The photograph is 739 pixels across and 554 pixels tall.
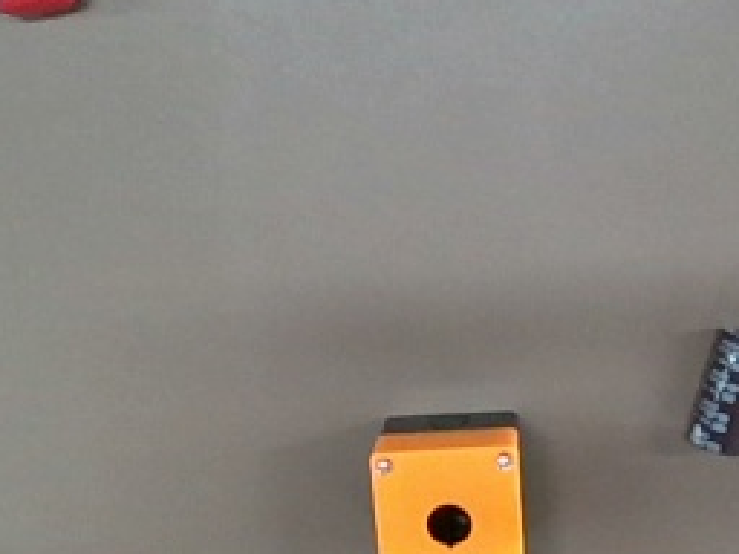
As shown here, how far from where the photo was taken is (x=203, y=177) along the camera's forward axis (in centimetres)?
59.0

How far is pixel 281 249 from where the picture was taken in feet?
1.943

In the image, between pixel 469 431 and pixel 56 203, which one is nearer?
pixel 469 431

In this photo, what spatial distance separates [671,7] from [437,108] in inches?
4.95

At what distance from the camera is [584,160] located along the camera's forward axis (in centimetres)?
56.6

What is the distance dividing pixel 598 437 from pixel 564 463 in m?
0.024

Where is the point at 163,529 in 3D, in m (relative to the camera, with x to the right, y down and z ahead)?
(-0.114, 0.141, 0.628)

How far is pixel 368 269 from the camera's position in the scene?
1.932ft

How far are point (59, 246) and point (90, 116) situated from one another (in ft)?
0.230

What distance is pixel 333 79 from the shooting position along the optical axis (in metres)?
0.574

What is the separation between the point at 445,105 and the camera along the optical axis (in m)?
0.569

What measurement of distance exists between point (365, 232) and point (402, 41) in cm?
9.7

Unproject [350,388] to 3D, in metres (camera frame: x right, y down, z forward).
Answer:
(-0.009, 0.060, 0.601)

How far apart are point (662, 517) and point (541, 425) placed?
8.6cm

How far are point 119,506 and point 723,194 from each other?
0.367 m

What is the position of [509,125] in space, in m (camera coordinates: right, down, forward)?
(0.072, -0.076, 0.567)

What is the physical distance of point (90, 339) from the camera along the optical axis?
61.3 centimetres

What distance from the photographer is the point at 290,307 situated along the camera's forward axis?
23.51 inches

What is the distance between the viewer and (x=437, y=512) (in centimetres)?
54.7
